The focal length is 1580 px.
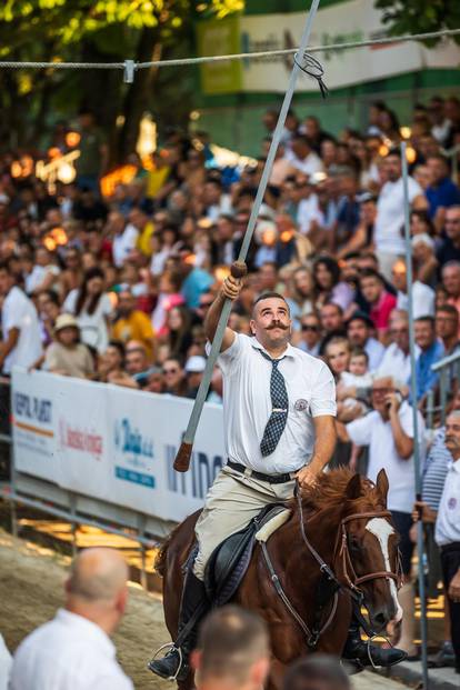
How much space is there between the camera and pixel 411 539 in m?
11.9

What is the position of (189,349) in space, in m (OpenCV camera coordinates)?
(-0.42, 0.05, 16.36)

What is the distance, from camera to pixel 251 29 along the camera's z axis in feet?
81.0

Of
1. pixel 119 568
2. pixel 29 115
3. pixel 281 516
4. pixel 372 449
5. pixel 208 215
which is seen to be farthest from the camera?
pixel 29 115

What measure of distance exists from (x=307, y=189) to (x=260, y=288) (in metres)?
3.00

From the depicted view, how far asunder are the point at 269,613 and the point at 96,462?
23.8 ft

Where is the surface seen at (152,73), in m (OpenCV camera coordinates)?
(-1.44, -5.07, 29.53)

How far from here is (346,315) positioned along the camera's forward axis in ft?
51.5

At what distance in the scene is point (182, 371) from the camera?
1555 centimetres

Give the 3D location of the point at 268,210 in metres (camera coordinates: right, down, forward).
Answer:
(0.50, -1.75, 20.61)

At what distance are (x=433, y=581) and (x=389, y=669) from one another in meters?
0.73

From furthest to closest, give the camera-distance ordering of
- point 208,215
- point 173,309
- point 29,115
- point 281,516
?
1. point 29,115
2. point 208,215
3. point 173,309
4. point 281,516

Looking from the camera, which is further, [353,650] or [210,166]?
[210,166]

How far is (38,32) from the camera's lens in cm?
2719

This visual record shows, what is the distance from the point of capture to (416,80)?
22328 millimetres

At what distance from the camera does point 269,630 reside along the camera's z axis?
8.77 metres

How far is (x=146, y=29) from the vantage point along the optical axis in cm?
2795

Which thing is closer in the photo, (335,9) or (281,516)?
(281,516)

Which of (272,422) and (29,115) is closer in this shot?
(272,422)

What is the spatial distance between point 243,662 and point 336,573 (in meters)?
3.62

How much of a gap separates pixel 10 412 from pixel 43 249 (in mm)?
6129

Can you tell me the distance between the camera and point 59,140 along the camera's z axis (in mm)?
30969

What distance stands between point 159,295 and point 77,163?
39.2ft
